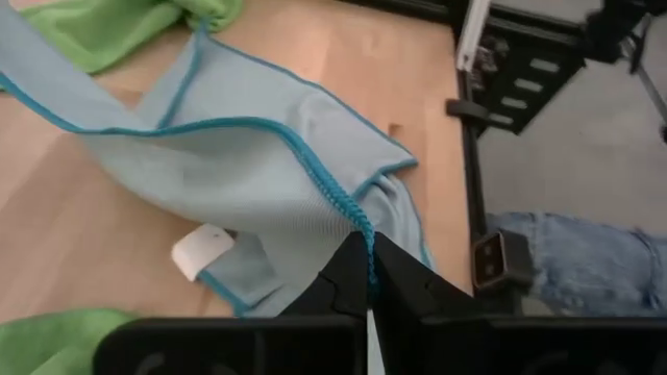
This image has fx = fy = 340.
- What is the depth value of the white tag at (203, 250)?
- 283 mm
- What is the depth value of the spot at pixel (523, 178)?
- 1459 mm
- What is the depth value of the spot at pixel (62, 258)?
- 270 mm
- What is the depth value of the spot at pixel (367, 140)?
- 369 mm
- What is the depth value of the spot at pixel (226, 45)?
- 437 mm
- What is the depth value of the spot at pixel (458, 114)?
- 428 mm
